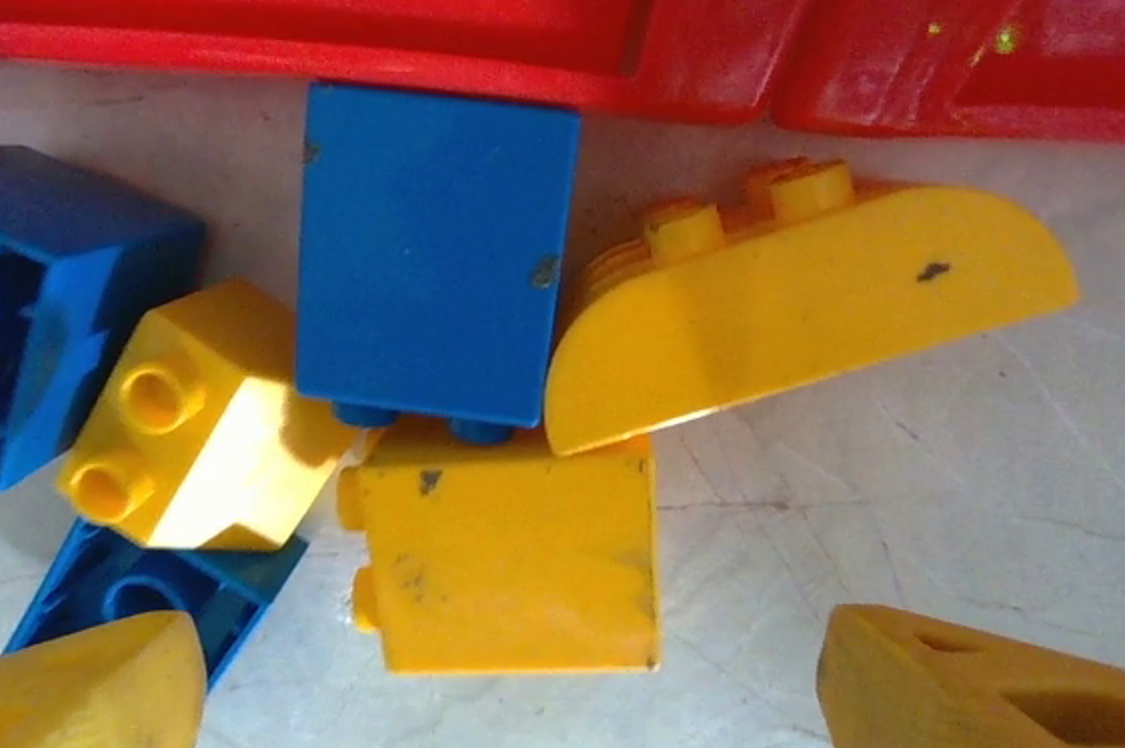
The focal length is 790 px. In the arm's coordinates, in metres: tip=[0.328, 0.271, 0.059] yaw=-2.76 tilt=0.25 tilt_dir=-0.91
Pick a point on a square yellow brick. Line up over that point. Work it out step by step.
Square yellow brick: pixel (507, 555)
Where the gripper would land: (515, 598)
Gap right in the picture: about -0.001 m
Gap up in the picture: about 0.006 m
Picture right, in the arm's axes = (cos(yaw), sin(yaw)) = (cos(-2.76), sin(-2.76)) = (-0.928, -0.372)
Picture up, in the arm's axes = (-sin(yaw), cos(yaw)) = (0.372, -0.928)
Move = gap right * picture right + gap up * picture up = -0.001 * (-0.928, -0.372) + 0.006 * (0.372, -0.928) = (0.003, -0.005) m
New position = tip + move = (0.328, 0.271) + (0.003, -0.005) = (0.331, 0.266) m
Length of the move = sqrt(0.003^2 + (-0.005)^2) = 0.006 m
Lined up already (within 0.02 m)? 0.006 < 0.02, so yes
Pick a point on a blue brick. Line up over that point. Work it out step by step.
Blue brick: pixel (437, 255)
Where the gripper would land: (515, 598)
Gap right in the picture: about -0.009 m
Gap up in the picture: about 0.046 m
Picture right, in the arm's axes = (cos(yaw), sin(yaw)) = (cos(-2.76), sin(-2.76)) = (-0.928, -0.372)
Picture up, in the arm's axes = (-sin(yaw), cos(yaw)) = (0.372, -0.928)
Move = gap right * picture right + gap up * picture up = -0.009 * (-0.928, -0.372) + 0.046 * (0.372, -0.928) = (0.025, -0.039) m
New position = tip + move = (0.328, 0.271) + (0.025, -0.039) = (0.353, 0.232) m
Length of the move = sqrt(0.025^2 + (-0.039)^2) = 0.046 m
Lined up already (within 0.02 m)? 0.046 >= 0.02, so no
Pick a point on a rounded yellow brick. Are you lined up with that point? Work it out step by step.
Rounded yellow brick: pixel (807, 305)
Where the gripper would land: (515, 598)
Gap right in the picture: about 0.034 m
Gap up in the picture: about 0.040 m
Picture right, in the arm's axes = (cos(yaw), sin(yaw)) = (cos(-2.76), sin(-2.76)) = (-0.928, -0.372)
Picture up, in the arm's axes = (-sin(yaw), cos(yaw)) = (0.372, -0.928)
Move = gap right * picture right + gap up * picture up = 0.034 * (-0.928, -0.372) + 0.040 * (0.372, -0.928) = (-0.017, -0.050) m
New position = tip + move = (0.328, 0.271) + (-0.017, -0.050) = (0.311, 0.221) m
Length of the move = sqrt((-0.017)^2 + (-0.050)^2) = 0.053 m
Lined up (within 0.02 m)? 0.053 >= 0.02, so no
